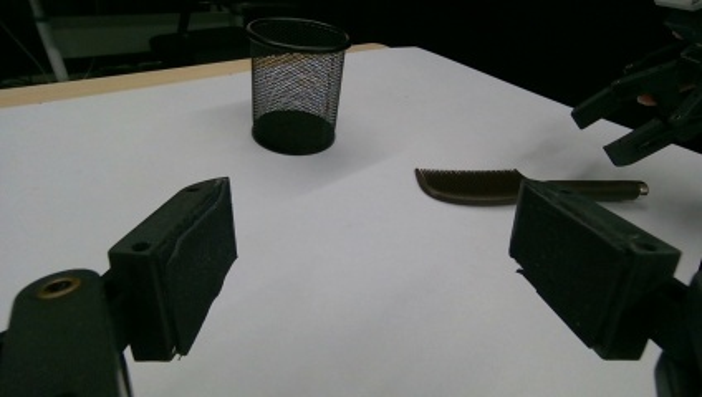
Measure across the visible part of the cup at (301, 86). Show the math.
True size ≈ 7.6 cm
Edges: (252, 86), (340, 86)
Size in the image = 340 − 252 = 88 px
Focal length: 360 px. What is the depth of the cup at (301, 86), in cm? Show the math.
Distance from the camera = focal length × true size / size in the image = 360 × 7.6 / 88 = 31.1 cm
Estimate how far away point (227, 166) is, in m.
0.306
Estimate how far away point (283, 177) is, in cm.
30.4
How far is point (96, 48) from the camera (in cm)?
141.9
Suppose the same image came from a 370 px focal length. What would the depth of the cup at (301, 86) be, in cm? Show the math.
Distance from the camera = focal length × true size / size in the image = 370 × 7.6 / 88 = 32.0 cm
